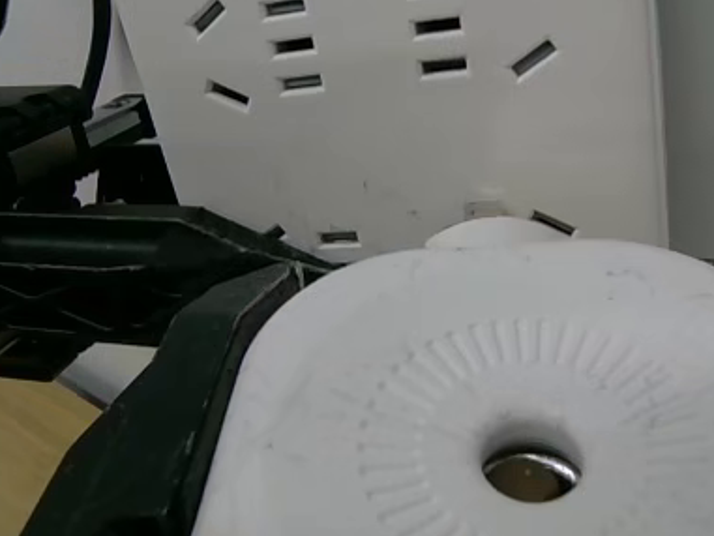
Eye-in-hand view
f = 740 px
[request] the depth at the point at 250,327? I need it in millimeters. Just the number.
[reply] 82
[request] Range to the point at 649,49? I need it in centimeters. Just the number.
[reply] 11.5
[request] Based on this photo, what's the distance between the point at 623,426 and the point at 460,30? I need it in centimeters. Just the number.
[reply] 8.1
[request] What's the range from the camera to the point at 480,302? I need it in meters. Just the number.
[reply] 0.074
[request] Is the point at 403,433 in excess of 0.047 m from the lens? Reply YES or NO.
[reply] YES
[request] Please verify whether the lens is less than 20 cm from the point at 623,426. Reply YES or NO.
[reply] YES
